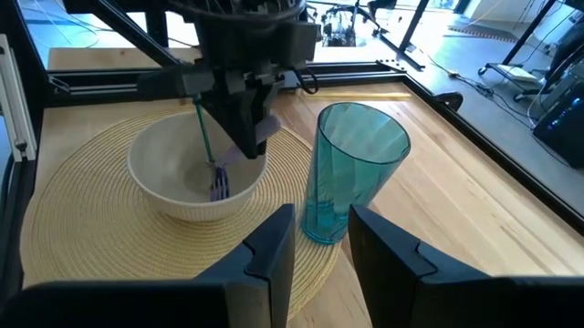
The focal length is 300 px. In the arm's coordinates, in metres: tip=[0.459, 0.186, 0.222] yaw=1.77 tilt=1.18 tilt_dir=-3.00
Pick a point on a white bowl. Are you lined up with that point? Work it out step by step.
White bowl: pixel (169, 169)
Spot straight below the gripper: below the image
Error right in the image ≈ -0.149 m
Error up in the image ≈ 0.206 m
Image right, in the arm's axes = (cos(yaw), sin(yaw)) = (cos(1.77), sin(1.77)) = (-0.198, 0.980)
Image up, in the arm's axes = (-sin(yaw), cos(yaw)) = (-0.980, -0.198)
Move = error right × image right + error up × image up = -0.149 × (-0.198, 0.980) + 0.206 × (-0.980, -0.198) = (-0.172, -0.187) m
Target = tip + move = (0.459, 0.186) + (-0.172, -0.187) = (0.287, -0.001) m
Length of the move = √((-0.172)² + (-0.187)²) = 0.254 m
Lined up (within 0.02 m)? 0.254 ≥ 0.02, so no
